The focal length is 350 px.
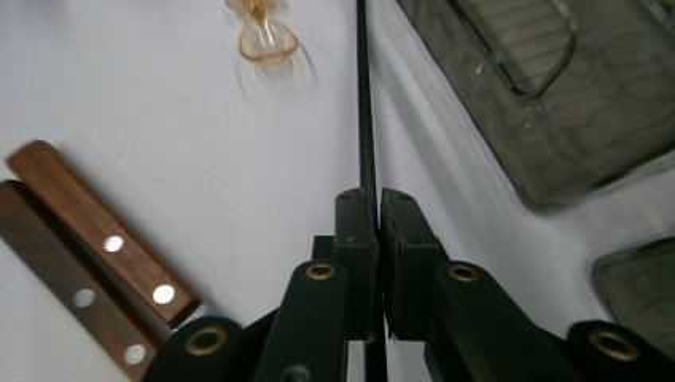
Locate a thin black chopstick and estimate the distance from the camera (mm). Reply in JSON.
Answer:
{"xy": [365, 96], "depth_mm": 149}

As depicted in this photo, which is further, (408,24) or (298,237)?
(408,24)

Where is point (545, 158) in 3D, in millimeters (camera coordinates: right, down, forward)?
(72, -11, 120)

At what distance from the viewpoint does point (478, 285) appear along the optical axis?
64 millimetres

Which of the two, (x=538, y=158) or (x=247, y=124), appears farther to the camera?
(x=247, y=124)

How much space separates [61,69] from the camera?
0.164 meters

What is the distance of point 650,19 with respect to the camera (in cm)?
7.6

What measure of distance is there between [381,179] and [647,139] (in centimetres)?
8.2

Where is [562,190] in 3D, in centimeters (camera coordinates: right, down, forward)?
(7.9, 0.0, 12.0)

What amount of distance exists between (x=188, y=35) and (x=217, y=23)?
0.052ft

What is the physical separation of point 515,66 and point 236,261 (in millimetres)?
121

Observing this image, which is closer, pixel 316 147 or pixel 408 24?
pixel 316 147

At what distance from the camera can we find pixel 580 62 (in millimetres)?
95

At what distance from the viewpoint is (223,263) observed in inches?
5.04

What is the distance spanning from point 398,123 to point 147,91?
116 millimetres

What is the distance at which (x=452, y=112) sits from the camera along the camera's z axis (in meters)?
0.155

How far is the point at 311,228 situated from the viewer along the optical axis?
0.133 m

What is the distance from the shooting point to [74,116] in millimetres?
153
